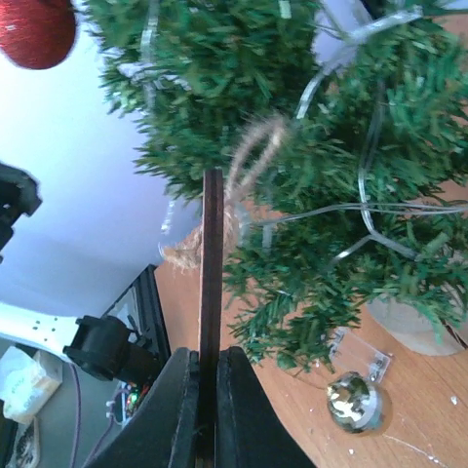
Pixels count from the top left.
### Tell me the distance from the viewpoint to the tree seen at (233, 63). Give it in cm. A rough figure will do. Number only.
16

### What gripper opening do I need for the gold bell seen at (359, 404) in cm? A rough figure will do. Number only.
4

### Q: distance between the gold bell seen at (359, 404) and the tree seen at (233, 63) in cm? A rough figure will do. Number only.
20

